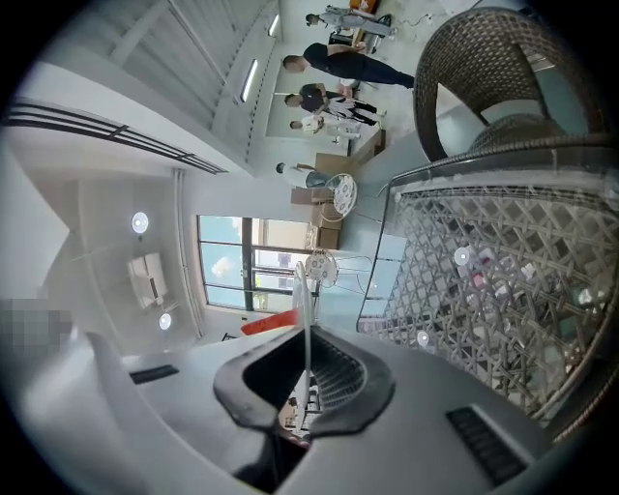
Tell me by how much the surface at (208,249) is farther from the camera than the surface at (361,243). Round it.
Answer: 2.1 meters
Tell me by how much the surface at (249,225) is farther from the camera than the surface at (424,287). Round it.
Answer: 3.8 meters
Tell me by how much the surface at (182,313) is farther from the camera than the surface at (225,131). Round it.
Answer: 1.9 meters
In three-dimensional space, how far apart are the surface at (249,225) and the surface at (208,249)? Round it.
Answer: 1.7 meters
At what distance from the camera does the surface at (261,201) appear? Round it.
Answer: 3.8 meters
